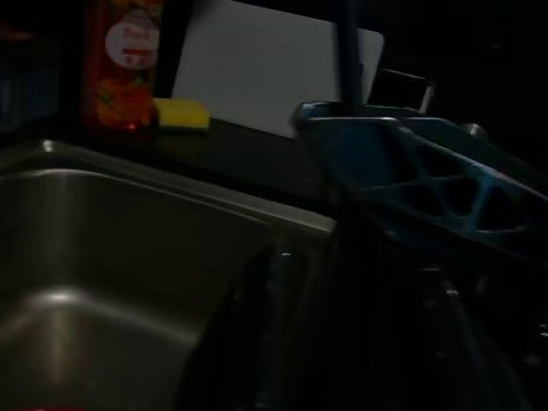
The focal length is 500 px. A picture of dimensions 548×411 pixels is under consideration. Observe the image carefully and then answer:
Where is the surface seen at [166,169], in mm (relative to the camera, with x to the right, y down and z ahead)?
(-129, -43, 596)

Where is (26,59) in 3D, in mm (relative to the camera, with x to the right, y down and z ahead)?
(-281, -166, 558)

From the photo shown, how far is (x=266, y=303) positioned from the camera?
0.286ft

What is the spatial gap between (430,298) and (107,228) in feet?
1.839

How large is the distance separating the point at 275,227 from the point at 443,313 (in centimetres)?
48.2

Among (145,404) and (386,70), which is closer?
(145,404)

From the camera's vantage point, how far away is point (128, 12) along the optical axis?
587mm

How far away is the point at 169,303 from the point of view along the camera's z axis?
0.608 m

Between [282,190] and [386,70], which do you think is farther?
[386,70]

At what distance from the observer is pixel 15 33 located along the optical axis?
0.551 metres

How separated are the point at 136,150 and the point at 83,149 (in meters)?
0.065

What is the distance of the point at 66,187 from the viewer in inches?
22.72

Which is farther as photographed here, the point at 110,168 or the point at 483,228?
the point at 110,168

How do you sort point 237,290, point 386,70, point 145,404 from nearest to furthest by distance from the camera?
1. point 237,290
2. point 145,404
3. point 386,70

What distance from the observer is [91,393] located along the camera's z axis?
530mm

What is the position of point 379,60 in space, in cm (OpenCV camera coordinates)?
(15.9, -21.8, 73.6)

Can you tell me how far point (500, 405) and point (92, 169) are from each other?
0.579m

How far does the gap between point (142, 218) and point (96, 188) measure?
6.5 centimetres

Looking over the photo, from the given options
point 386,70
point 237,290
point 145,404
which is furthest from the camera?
point 386,70

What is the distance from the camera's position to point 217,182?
0.590m

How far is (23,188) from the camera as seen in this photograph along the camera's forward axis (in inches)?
21.68

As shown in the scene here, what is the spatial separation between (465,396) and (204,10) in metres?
0.786

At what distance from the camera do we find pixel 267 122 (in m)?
0.769
